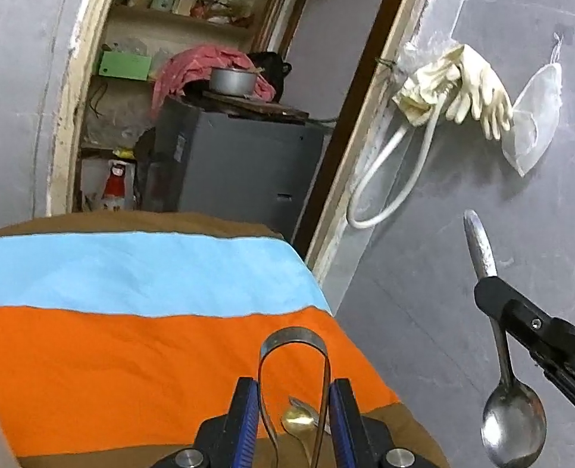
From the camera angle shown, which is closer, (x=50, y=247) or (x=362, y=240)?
(x=50, y=247)

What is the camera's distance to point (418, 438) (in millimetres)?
305

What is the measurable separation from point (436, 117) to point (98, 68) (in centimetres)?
155.6

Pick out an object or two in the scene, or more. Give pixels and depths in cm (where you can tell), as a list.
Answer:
- gold spoon (308, 438)
- grey cabinet (234, 167): 119.5 cm
- striped cloth (121, 346): 29.6 cm
- hose (425, 147): 80.9 cm
- steel spoon (508, 405): 14.1 cm

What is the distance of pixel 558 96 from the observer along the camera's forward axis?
56.6 cm

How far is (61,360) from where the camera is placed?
9.91 inches

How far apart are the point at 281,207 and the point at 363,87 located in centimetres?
58.5

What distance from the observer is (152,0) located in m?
1.533

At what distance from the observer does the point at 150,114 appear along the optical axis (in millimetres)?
1761

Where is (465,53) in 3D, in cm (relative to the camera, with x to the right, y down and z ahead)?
(38.5, -41.8, 68.0)

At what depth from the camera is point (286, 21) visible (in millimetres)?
1739

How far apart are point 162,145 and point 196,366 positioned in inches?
48.45

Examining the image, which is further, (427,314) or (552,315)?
(427,314)

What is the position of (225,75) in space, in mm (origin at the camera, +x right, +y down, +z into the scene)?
(-242, -634, 1344)

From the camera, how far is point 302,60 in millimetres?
1595

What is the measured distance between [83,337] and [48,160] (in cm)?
50.9

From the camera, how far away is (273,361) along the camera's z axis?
0.352 m

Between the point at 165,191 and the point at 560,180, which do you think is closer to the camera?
the point at 560,180
